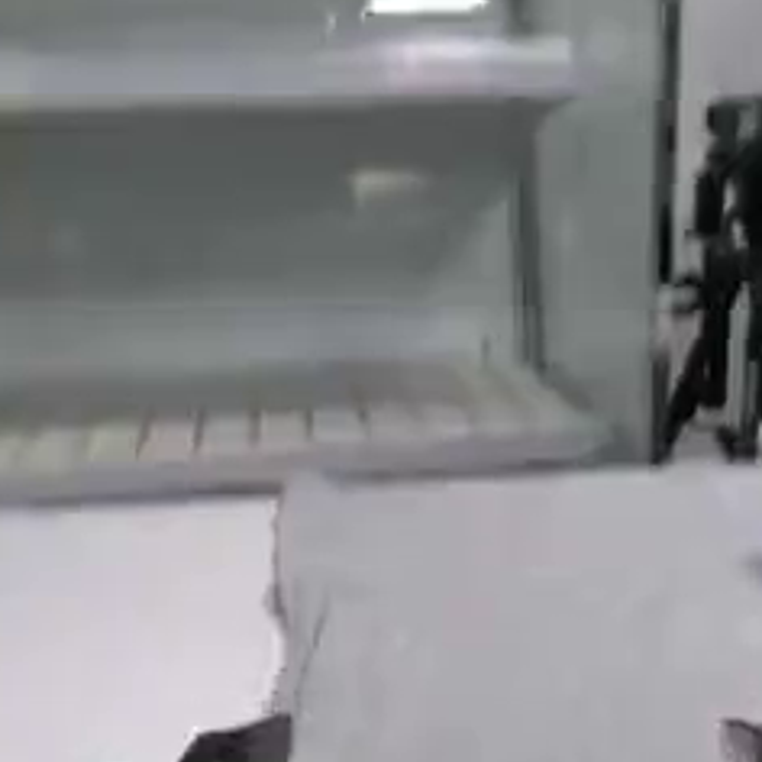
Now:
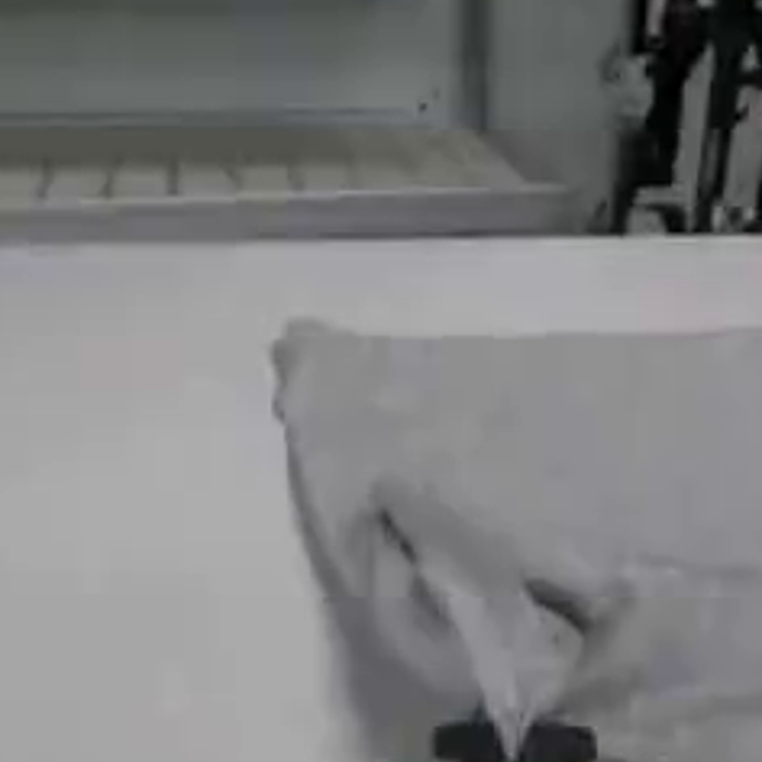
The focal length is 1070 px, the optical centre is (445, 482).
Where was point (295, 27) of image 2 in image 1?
[368, 285]
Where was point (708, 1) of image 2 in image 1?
[741, 244]
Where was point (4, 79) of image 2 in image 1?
[115, 343]
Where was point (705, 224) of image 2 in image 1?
[752, 443]
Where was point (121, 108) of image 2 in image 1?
[215, 362]
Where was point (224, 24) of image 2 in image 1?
[306, 286]
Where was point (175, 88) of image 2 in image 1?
[263, 343]
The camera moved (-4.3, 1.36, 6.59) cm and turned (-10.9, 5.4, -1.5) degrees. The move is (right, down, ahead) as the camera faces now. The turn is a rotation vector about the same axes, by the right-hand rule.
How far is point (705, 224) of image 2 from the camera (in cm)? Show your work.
In image 1: (752, 443)
Lens distortion: small
Without the rotation = (752, 443) rotated by (10.9, -5.4, 1.5) degrees = (655, 245)
Parallax in x = 655 - 705 = -50 px
Pixels from centre = 655 - 445 = 210 px
Depth = (focal length * move right - pixels from centre * move ahead) / parallax = (1070 * (-4.3) - 210 * 6.59) / (-50) = (-4601 - 1383.9) / (-50) = -5984.9 / (-50) = 119.7 cm
